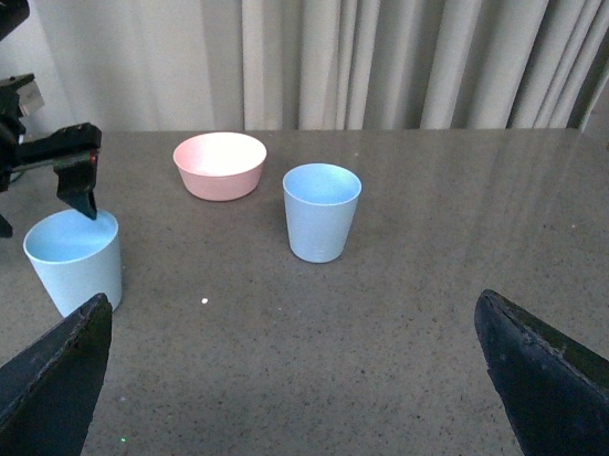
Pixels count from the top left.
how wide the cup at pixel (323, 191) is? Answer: 6.5 centimeters.
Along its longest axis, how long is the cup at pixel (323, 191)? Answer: 10.4 centimeters.
